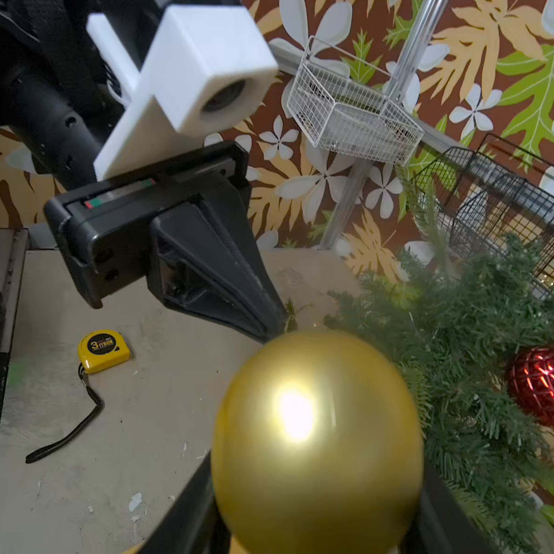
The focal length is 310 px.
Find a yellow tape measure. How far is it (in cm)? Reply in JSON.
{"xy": [105, 351], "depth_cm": 44.7}
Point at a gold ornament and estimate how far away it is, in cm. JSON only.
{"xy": [317, 451], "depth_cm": 6.4}
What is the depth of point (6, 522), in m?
0.310
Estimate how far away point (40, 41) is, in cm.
14.4
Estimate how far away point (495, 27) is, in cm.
59.0
